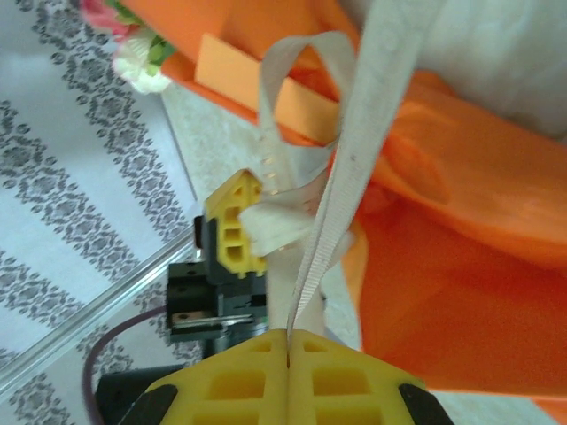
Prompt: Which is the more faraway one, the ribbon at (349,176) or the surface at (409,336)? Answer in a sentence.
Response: The surface at (409,336) is further.

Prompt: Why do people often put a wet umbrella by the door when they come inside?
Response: They leave it there so it can drip dry without getting the rest of the floor wet.

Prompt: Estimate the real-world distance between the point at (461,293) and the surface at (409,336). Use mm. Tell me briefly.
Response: approx 36 mm

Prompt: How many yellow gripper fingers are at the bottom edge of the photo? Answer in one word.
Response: Two

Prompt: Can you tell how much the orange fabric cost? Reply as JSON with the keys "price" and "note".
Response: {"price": null, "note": "The photo doesn't show what the orange fabric cost."}

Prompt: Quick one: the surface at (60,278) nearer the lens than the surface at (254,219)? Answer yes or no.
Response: no

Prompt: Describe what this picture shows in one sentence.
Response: Yellow gripper fingers hold a pale strap beside bright orange fabric, with another yellow and black gripper behind it and a patterned grey and white surface to the left.

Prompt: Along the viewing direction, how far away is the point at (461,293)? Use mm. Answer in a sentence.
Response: It's about 178 mm away.

